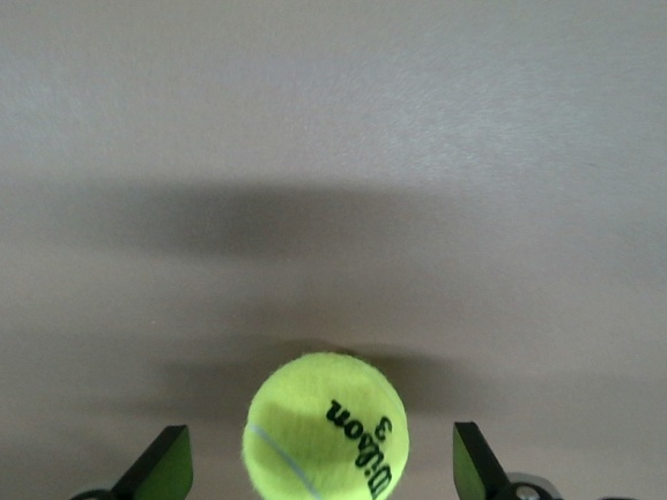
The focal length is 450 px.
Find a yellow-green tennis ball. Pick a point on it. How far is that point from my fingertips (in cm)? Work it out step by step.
Where the fingertips would meet: at (323, 441), depth ≈ 16.4 cm
Yellow-green tennis ball: at (325, 438), depth ≈ 16.0 cm
Forward = object depth - fingertip depth = 16.0 - 16.4 = -0.4 cm
Right of the fingertips ≈ 0.1 cm
Down from the fingertips ≈ -0.3 cm
Distance = √(forward² + right² + down²) = √((-0.4)² + 0.1² + (-0.3)²) = 0.5 cm
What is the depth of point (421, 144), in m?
0.185
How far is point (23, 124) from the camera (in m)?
0.190
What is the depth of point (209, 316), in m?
0.206
